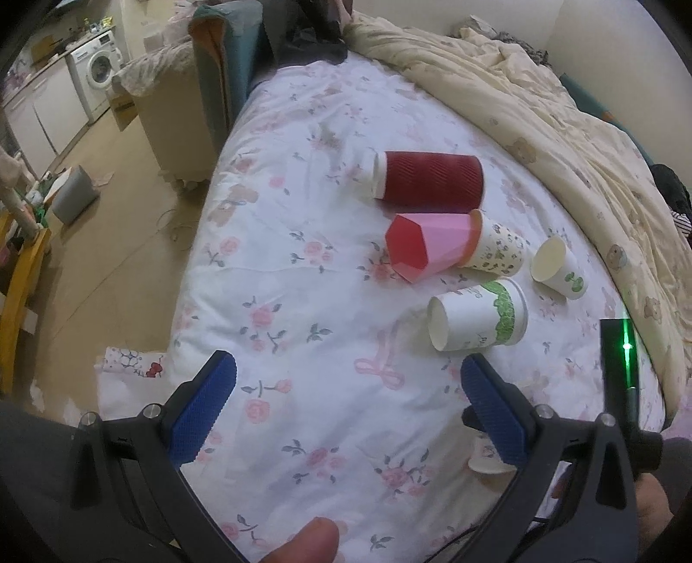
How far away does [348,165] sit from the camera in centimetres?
34.4

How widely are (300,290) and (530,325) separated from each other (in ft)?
0.913

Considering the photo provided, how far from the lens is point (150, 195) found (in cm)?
85.9

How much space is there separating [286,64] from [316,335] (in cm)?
60.6

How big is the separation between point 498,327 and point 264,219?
0.252 metres

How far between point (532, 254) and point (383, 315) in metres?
0.267

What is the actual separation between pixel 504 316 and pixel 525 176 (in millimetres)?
373

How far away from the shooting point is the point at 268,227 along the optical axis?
26.7 cm

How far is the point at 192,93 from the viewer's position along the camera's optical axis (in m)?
0.463

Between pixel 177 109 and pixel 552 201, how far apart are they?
2.991 ft

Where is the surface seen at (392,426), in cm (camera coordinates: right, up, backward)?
(3.8, -12.8, -20.3)

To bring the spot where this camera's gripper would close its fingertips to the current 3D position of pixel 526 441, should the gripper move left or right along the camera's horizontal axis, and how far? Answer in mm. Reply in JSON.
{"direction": "right", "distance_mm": 53}

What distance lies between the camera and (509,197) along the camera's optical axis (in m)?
0.388

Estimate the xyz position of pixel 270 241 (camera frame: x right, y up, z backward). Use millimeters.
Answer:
(-78, 37, -262)

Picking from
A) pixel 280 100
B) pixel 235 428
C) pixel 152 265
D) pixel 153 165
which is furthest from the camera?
pixel 153 165

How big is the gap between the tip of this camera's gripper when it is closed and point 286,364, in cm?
10.5

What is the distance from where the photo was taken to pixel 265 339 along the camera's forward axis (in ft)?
0.729

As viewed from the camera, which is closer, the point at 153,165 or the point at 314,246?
the point at 314,246

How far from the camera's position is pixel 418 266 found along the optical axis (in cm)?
24.5

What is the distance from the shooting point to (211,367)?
0.302ft

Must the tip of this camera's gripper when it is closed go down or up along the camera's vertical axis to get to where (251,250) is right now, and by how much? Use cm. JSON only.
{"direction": "up", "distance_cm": 6.2}

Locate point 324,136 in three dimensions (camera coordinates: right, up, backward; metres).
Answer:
(-0.036, 0.218, -0.370)

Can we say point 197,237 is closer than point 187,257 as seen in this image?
Yes

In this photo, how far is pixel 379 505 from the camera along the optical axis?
162 mm

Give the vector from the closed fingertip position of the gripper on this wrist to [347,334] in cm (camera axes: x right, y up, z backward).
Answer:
(0.0, -1.6, -10.7)

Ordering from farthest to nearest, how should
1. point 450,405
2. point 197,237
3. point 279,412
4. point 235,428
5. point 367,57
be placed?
1. point 367,57
2. point 197,237
3. point 450,405
4. point 279,412
5. point 235,428

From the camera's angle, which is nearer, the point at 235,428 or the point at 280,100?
the point at 235,428
